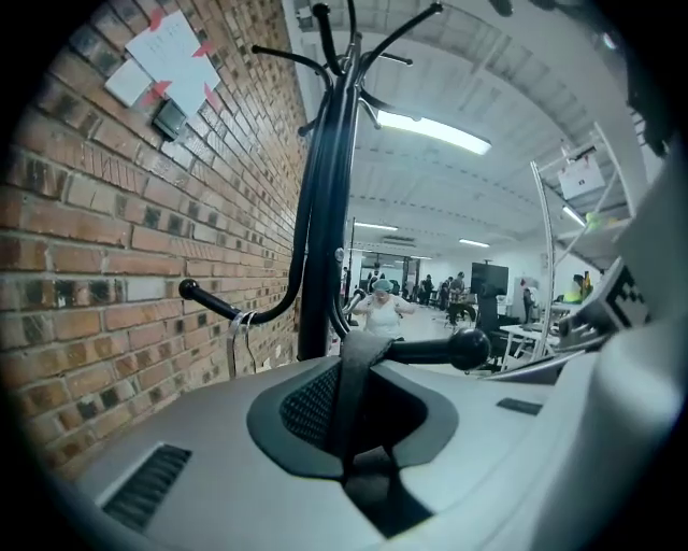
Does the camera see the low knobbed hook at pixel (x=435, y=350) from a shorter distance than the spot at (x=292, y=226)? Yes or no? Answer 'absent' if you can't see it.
Yes
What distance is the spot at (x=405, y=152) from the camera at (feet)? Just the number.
5.8
